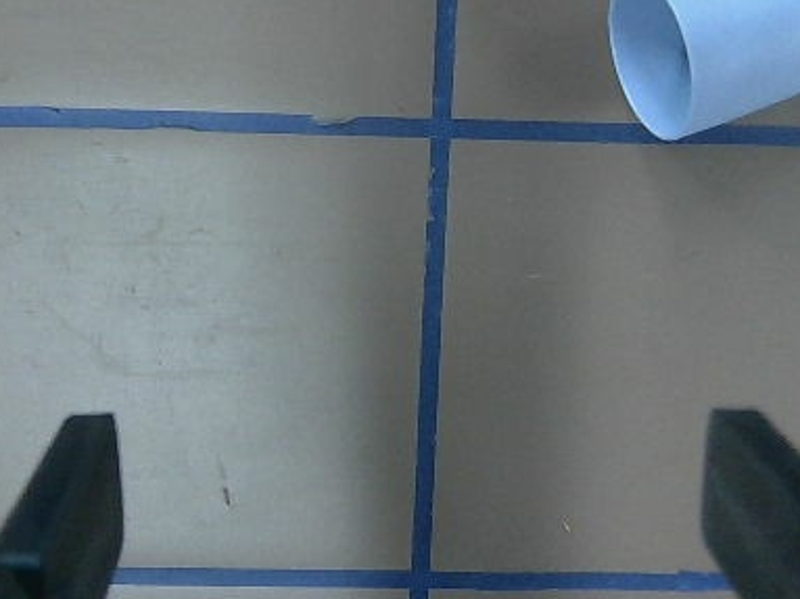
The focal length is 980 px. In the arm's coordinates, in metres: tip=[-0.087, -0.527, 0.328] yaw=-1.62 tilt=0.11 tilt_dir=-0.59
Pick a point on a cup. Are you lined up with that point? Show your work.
Cup: pixel (730, 32)
Going straight down, the gripper lands at: (342, 199)
Gap right in the picture ≈ 0.161 m
Gap up in the picture ≈ 0.075 m
Picture right, in the arm's axes = (cos(yaw), sin(yaw)) = (cos(-1.62), sin(-1.62)) = (-0.049, -0.999)
Picture up, in the arm's axes = (-sin(yaw), cos(yaw)) = (0.999, -0.049)
Move = gap right * picture right + gap up * picture up = 0.161 * (-0.049, -0.999) + 0.075 * (0.999, -0.049) = (0.067, -0.165) m
Target = tip + move = (-0.087, -0.527) + (0.067, -0.165) = (-0.020, -0.692) m
Length of the move = sqrt(0.067^2 + (-0.165)^2) = 0.178 m
Lined up (within 0.02 m)? 0.178 >= 0.02, so no
